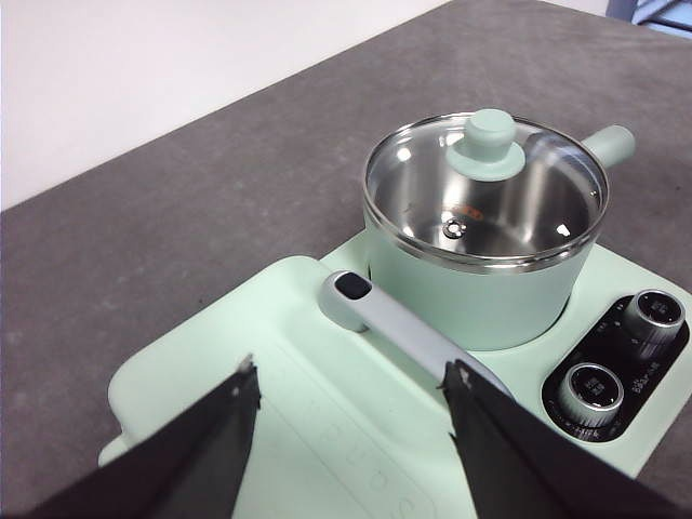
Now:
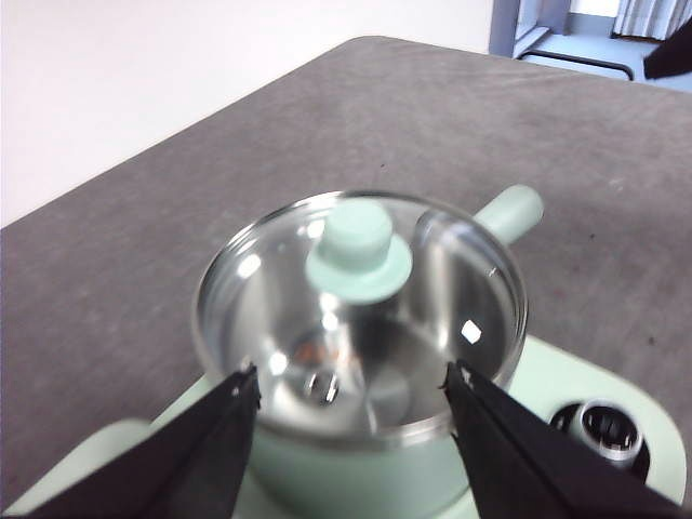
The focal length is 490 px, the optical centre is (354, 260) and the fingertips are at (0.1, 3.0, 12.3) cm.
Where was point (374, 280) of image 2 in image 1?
[496, 167]
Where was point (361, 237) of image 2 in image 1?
[494, 132]
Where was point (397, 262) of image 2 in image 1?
[514, 158]
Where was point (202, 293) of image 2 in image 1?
[369, 164]
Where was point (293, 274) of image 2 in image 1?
[429, 170]
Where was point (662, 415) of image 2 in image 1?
out of view
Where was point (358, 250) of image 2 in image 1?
[490, 140]
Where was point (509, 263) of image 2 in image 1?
[601, 175]
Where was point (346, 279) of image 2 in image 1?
[475, 164]
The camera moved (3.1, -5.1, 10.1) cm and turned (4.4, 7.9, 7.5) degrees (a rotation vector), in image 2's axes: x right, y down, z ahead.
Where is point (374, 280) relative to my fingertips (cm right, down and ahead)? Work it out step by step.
Same point in image 1: (496, 167)
Lens distortion: small
Corrected for the turn = (496, 167) rotated by (-4.4, -7.9, -7.5) degrees = (414, 195)
Disparity in y = 195 − 280 = -85 px
Pixels from centre = 195 − 260 = -65 px
Depth = (focal length × move down − pixels from centre × move ahead) / disparity = (490 × (-5.1) − (-65) × 10.1) / (-85) = (-2499 − (-656.5)) / (-85) = -1842.5 / (-85) = 21.7 cm
Right of the camera = (x − centre x) × depth / focal length = (374 − 354) × 21.7 / 490 = 0.9 cm
Down from the camera = (y − centre y) × depth / focal length = (280 − 260) × 21.7 / 490 = 0.9 cm
From the fingertips = (right, down, depth) − fingertips = (0.9, 0.9, 21.7) − (0.1, 3.0, 12.3) = (0.8, -2.1, 9.4) cm
Would closing now pinch that exact spot? no
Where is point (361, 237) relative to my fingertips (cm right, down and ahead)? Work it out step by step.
Same point in image 1: (494, 132)
Lens distortion: small
Corrected for the turn = (494, 132) rotated by (-4.4, -7.9, -7.5) degrees = (407, 162)
Disparity in y = 162 − 237 = -75 px
Pixels from centre = 162 − 260 = -98 px
Depth = (focal length × move down − pixels from centre × move ahead) / disparity = (490 × (-5.1) − (-98) × 10.1) / (-75) = (-2499 − (-989.8)) / (-75) = -1509.2 / (-75) = 20.1 cm
Right of the camera = (x − centre x) × depth / focal length = (361 − 354) × 20.1 / 490 = 0.3 cm
Down from the camera = (y − centre y) × depth / focal length = (237 − 260) × 20.1 / 490 = -0.9 cm
From the fingertips = (right, down, depth) − fingertips = (0.3, -0.9, 20.1) − (0.1, 3.0, 12.3) = (0.2, -3.9, 7.8) cm
Would closing now pinch that exact spot? no
